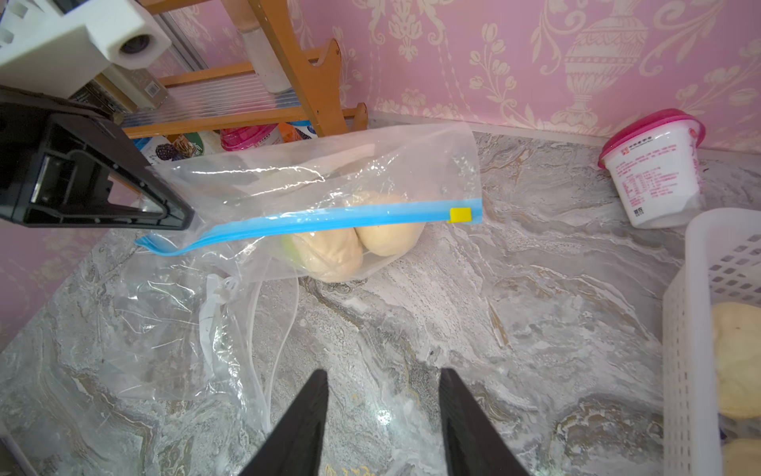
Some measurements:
Query: Looking through the wrist camera, do I go up or down to face the blue zip strip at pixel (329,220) head-on? Answer in a sentence.
Result: Move the hand up.
Query: sideways move needed to align with the blue zip strip? No need to be exact. Answer in a sentence.
Result: It comes to 35 mm to the left.
Query: In the wrist view, how should the gripper be shifted to sit in line with the pink-lidded tub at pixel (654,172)? No need to be exact. Reply in plain English.
Result: 317 mm to the right and 8 mm up to line up with the pink-lidded tub.
